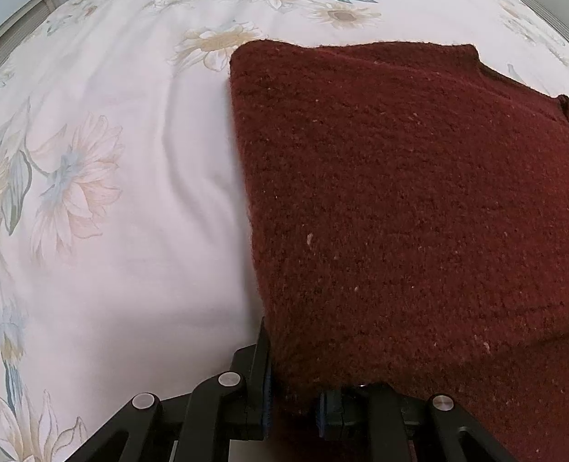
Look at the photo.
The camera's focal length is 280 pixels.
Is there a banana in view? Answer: no
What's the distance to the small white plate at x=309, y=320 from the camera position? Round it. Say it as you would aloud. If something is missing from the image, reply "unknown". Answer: unknown
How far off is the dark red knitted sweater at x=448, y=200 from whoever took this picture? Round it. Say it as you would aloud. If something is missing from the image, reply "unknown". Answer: twelve centimetres
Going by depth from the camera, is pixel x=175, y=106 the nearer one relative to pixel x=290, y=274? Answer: no
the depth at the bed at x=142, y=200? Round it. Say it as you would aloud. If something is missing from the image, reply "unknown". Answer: twelve centimetres
